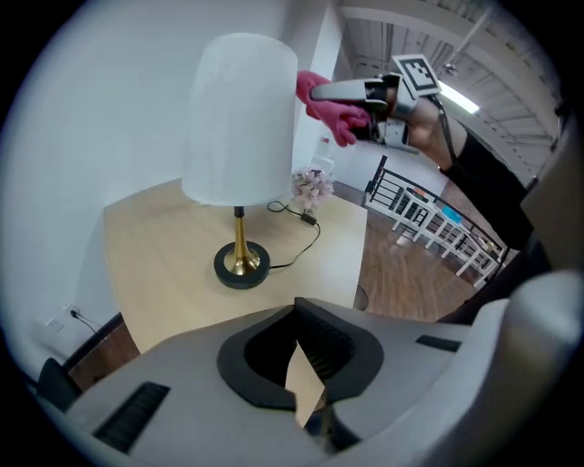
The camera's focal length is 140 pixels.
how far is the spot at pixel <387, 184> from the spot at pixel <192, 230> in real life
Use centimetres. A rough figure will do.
381
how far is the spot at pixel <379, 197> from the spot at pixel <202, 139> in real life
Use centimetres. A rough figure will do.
381
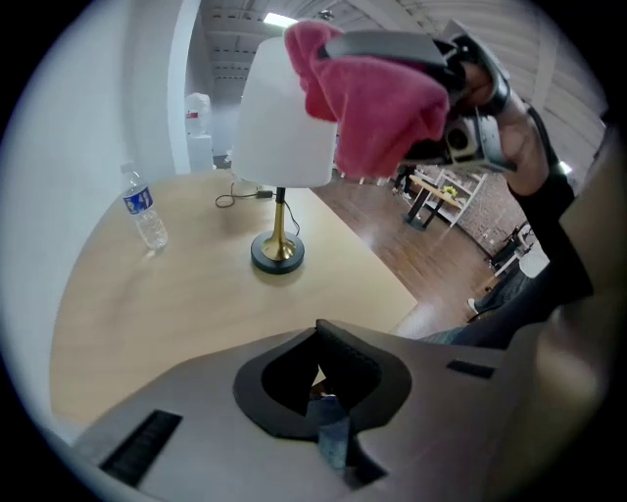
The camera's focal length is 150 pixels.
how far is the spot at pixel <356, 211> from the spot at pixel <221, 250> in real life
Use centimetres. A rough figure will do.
233
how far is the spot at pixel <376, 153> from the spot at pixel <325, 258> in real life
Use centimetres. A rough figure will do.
33
